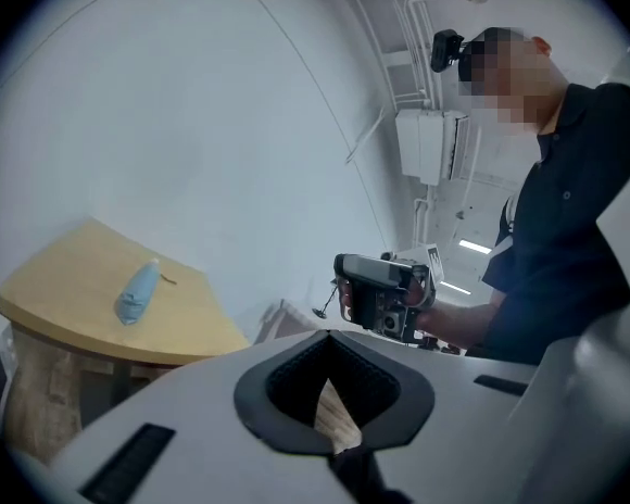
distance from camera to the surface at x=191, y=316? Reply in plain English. The camera's distance to the surface at x=191, y=316 comes out to 16.6 inches.
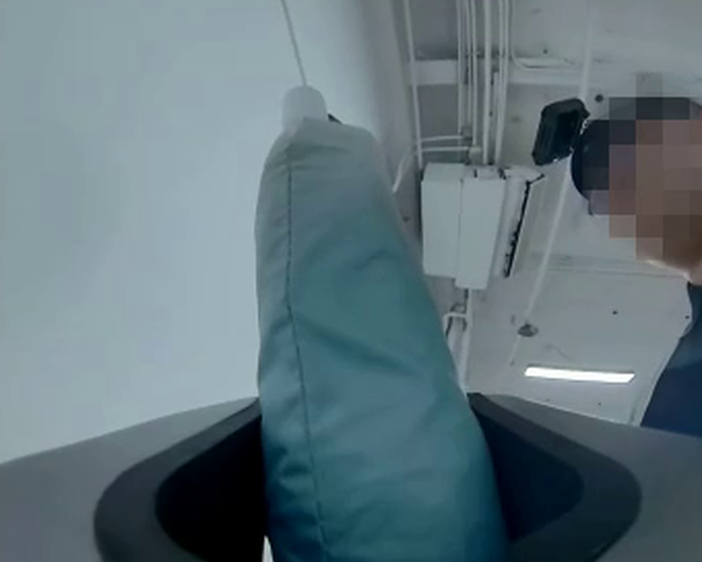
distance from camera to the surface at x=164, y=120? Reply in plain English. The camera's distance to the surface at x=164, y=120 comes out to 19.3 inches.
